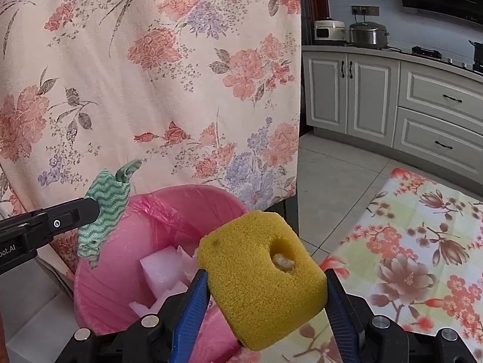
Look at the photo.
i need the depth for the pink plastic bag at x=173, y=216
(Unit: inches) 13.8in.
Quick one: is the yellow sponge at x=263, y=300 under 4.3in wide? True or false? true
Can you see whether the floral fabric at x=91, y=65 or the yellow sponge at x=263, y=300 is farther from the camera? Probably the floral fabric.
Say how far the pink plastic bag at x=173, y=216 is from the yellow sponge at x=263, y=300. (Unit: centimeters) About 28.6cm.
